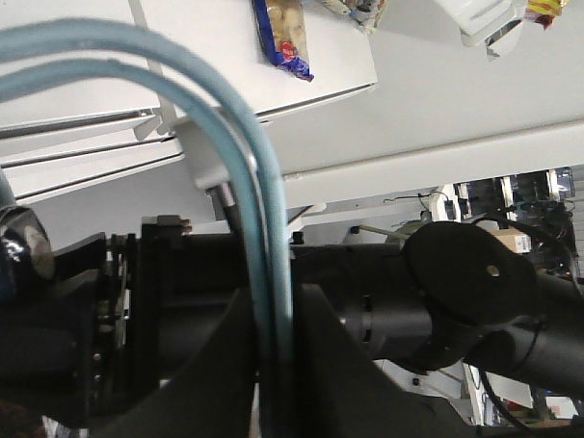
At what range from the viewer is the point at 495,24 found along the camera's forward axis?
33.4 cm

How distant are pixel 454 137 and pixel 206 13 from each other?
93.8 centimetres

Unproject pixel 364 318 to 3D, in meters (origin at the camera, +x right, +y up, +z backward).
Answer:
(0.033, -0.045, -0.218)

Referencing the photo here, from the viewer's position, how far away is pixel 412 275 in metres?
0.23

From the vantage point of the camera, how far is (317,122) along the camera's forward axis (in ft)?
4.68

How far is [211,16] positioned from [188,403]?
1.863ft

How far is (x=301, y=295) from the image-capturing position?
0.372 ft

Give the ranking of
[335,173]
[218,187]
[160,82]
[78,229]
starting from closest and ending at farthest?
[160,82] < [218,187] < [78,229] < [335,173]

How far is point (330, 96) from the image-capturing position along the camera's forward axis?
2.903 feet

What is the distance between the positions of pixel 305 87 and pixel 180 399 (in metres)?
0.75

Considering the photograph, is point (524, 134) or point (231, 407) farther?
point (524, 134)

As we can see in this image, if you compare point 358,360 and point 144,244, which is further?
point 144,244

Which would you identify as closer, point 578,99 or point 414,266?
point 414,266

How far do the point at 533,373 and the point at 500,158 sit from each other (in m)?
1.16

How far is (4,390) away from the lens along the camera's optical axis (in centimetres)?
17.8

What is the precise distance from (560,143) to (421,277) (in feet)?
3.90

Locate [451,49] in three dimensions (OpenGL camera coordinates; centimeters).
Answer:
(41.2, 44.0, -123.5)

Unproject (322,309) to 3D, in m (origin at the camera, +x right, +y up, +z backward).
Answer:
(0.007, -0.020, -0.106)

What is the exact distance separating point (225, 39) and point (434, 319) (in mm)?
474

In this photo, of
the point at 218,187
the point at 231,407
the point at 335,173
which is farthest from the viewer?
the point at 335,173

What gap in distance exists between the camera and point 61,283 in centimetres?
19.1

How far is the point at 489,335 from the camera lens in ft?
0.78

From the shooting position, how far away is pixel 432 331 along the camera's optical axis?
0.23m
